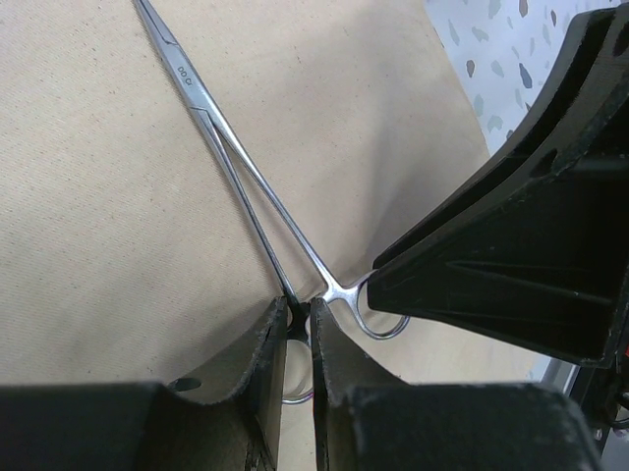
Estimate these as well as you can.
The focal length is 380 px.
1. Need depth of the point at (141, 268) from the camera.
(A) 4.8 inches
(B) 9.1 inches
A
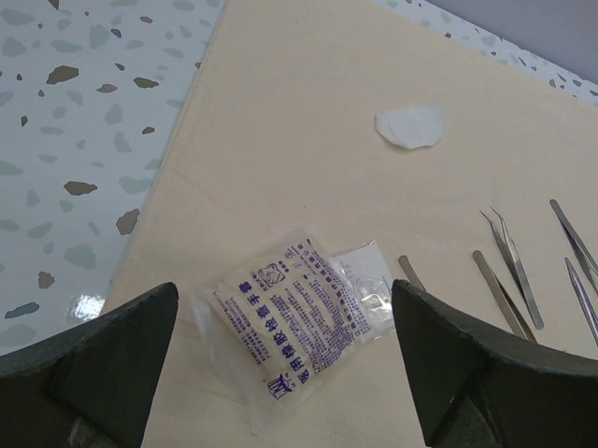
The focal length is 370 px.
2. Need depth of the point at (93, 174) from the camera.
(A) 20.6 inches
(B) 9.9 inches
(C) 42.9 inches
B
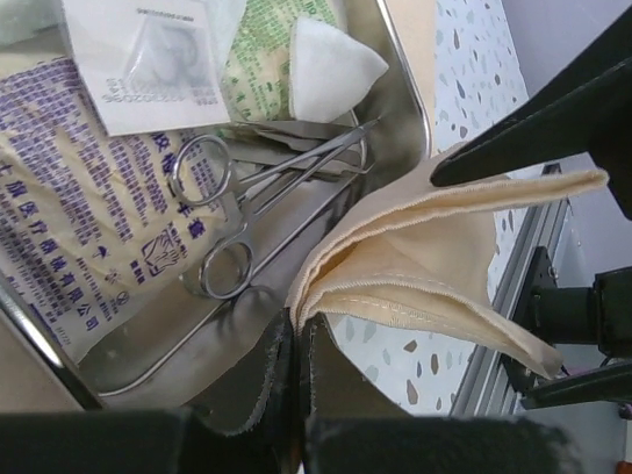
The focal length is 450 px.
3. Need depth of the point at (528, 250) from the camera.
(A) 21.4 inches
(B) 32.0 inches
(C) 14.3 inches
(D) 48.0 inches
A
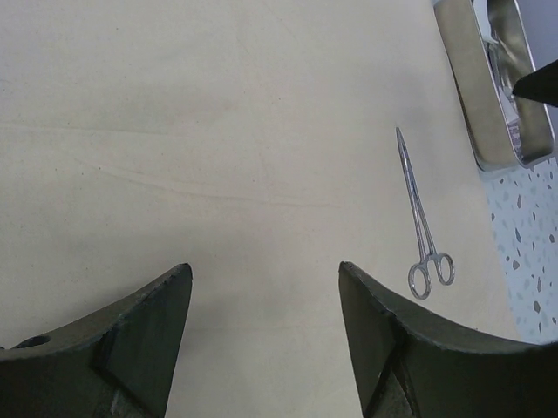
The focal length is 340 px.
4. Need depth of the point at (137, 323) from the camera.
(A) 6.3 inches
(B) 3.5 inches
B
